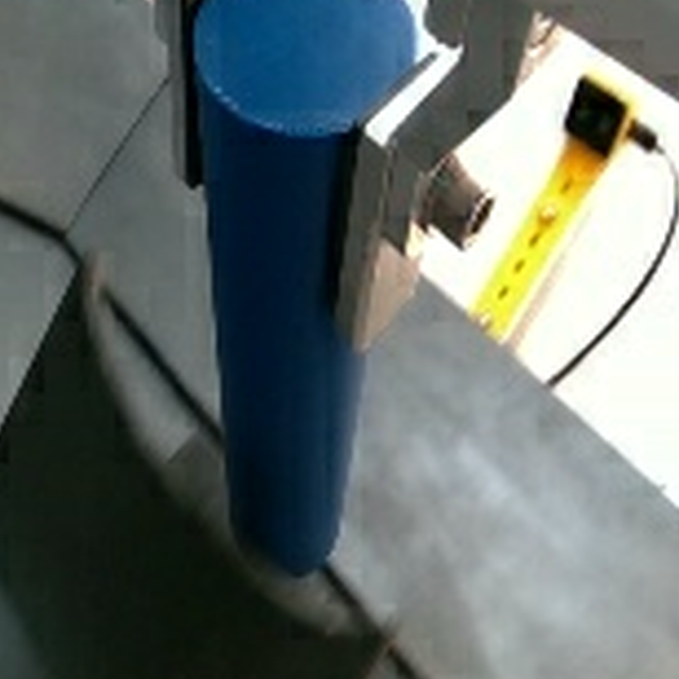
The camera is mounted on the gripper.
How far back from the lens is the spot at column 213, row 134?
A: 33.0 centimeters B: 19.7 centimeters C: 55.1 centimeters D: 11.8 centimeters
-> D
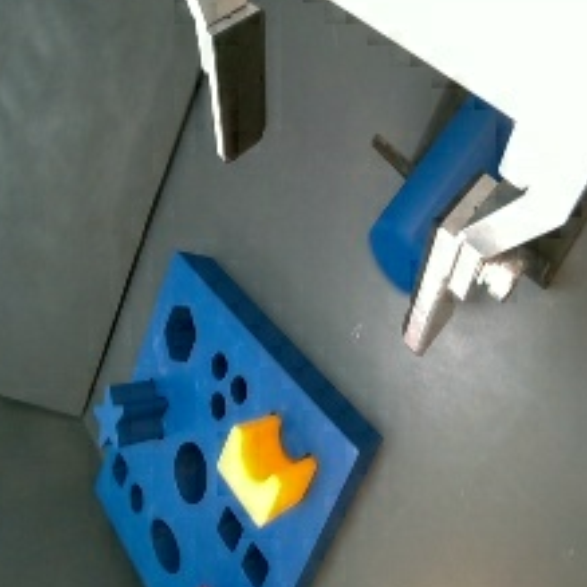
How far back from the lens is the spot at column 226, row 250?
A: 20.9 centimeters B: 43.8 centimeters
-> B
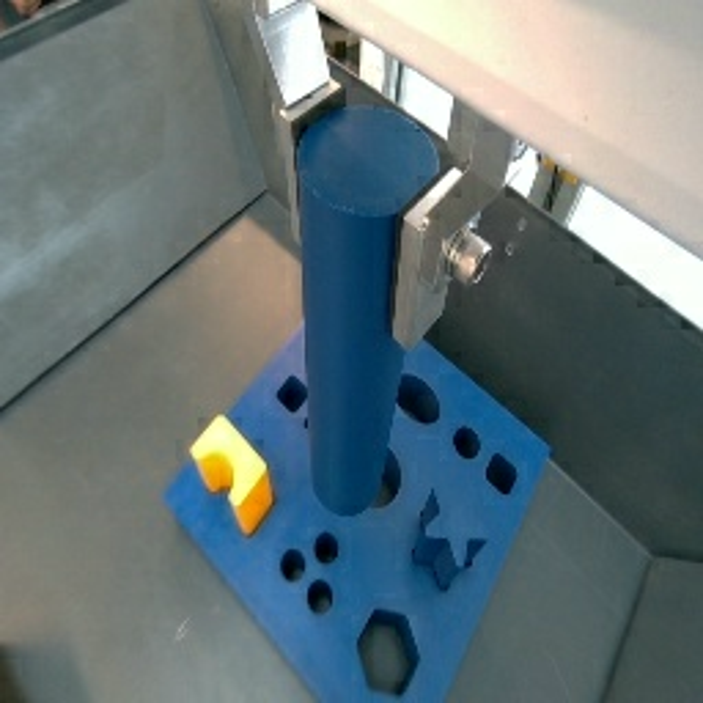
How far back from the lens is the spot at column 328, row 243?
A: 2.6 centimeters B: 5.6 centimeters C: 11.8 centimeters D: 24.8 centimeters
-> C
